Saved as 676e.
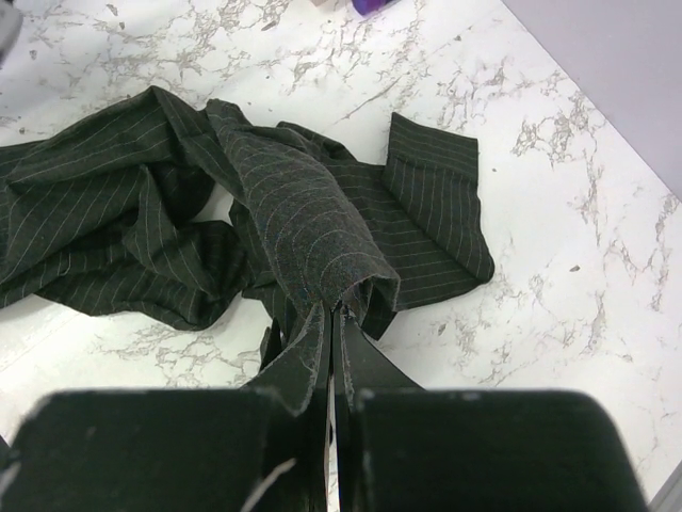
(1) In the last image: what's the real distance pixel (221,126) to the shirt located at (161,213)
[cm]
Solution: My estimate is 8.4 cm.
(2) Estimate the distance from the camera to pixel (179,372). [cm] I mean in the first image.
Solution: Somewhere near 37.8 cm.
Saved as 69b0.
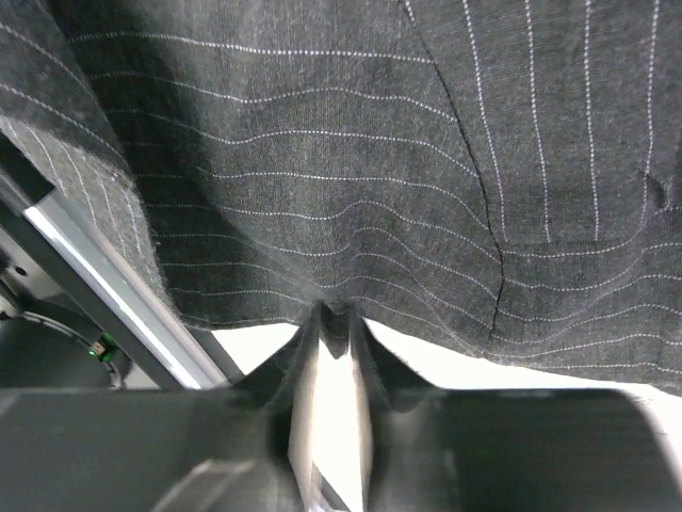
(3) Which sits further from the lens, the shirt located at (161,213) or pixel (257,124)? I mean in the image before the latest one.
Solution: Pixel (257,124), it's more distant.
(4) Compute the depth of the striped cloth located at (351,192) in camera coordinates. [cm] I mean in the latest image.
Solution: 12.7 cm or so.
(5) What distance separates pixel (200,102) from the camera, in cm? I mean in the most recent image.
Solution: It's roughly 12.2 cm from the lens.
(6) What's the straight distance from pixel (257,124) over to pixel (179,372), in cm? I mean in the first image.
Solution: Best guess: 25.8 cm.
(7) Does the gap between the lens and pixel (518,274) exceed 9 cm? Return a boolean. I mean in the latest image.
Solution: True
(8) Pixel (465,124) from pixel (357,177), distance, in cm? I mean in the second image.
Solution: It comes to 3.3 cm.
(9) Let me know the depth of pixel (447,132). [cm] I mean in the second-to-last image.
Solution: It's roughly 46.3 cm from the lens.
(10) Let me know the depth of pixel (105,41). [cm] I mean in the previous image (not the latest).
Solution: About 42.7 cm from the camera.
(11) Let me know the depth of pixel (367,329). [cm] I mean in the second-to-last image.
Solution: 40.3 cm from the camera.
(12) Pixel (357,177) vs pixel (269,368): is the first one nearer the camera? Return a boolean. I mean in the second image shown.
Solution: False
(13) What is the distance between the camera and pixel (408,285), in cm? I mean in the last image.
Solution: Roughly 14.5 cm from the viewpoint.
